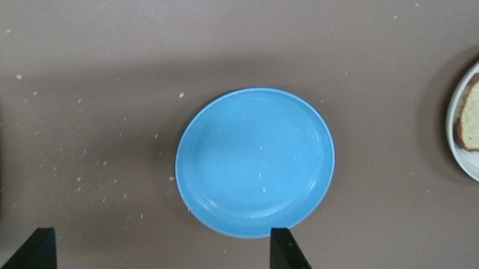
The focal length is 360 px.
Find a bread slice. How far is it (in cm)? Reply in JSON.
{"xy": [470, 118], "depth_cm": 45.0}
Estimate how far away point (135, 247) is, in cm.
49.2
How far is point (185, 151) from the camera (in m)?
0.450
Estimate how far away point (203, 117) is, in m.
0.441
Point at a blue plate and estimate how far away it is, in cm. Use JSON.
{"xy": [255, 152], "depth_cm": 46.2}
